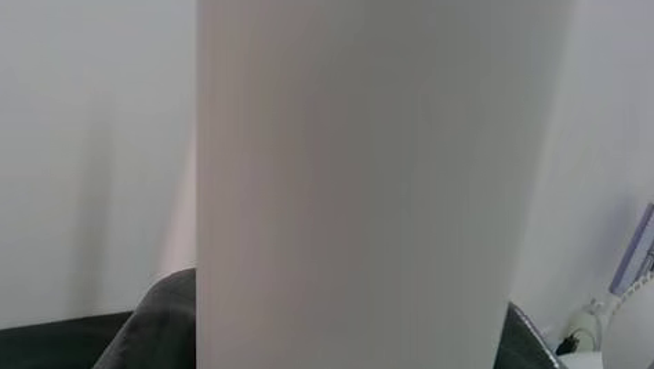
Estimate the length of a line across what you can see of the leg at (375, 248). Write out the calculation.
Physical span: about 3.2 cm
Edge pixels: (197, 248), (516, 248)
Span in the image = 516 - 197 = 319 px
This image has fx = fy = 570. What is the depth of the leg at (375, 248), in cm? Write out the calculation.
Depth = focal length * physical span / span in the image = 570 * 3.2 / 319 = 5.7 cm
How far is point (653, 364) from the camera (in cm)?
57.1
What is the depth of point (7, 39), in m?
0.48
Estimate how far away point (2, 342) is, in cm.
55.5
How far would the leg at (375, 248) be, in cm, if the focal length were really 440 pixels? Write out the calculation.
Depth = focal length * physical span / span in the image = 440 * 3.2 / 319 = 4.4 cm
